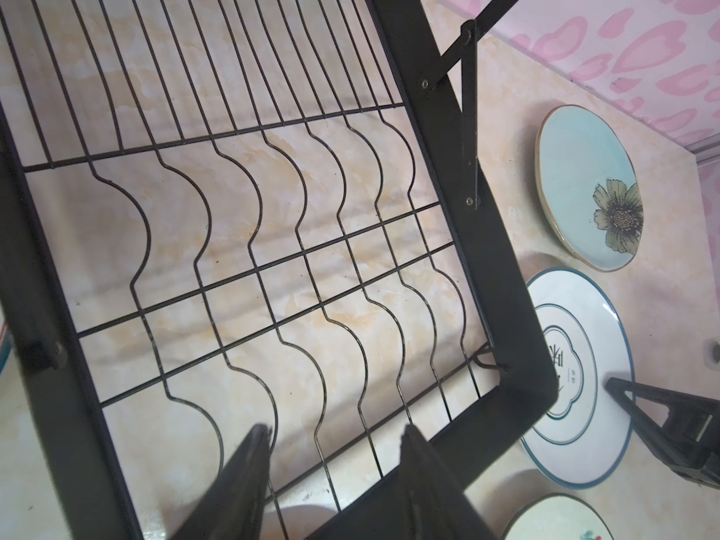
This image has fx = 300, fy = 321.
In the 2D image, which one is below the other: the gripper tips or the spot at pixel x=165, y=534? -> The spot at pixel x=165, y=534.
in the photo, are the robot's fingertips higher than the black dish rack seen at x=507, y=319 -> No.
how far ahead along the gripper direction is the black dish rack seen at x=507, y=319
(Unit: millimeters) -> 144 millimeters.
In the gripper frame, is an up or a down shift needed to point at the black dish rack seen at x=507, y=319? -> Down.
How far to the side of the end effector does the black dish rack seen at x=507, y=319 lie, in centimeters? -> 14.5 centimeters right.
